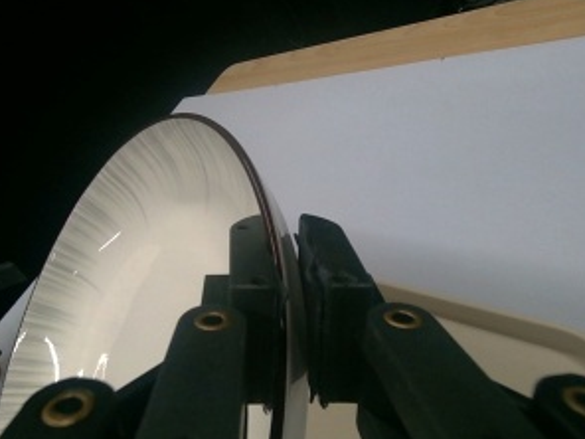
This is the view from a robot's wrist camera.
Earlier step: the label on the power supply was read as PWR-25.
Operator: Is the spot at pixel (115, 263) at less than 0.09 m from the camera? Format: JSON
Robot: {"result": false}
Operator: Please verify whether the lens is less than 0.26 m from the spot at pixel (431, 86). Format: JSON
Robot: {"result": false}
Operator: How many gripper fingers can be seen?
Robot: Two fingers
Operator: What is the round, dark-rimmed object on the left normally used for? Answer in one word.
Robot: Eating
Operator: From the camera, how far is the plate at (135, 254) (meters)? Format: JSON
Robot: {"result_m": 0.186}
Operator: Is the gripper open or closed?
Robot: The gripper is nearly closed, with its fingers on either side of the rim of a dish.
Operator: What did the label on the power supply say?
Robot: The label on the power supply said PWR-25.
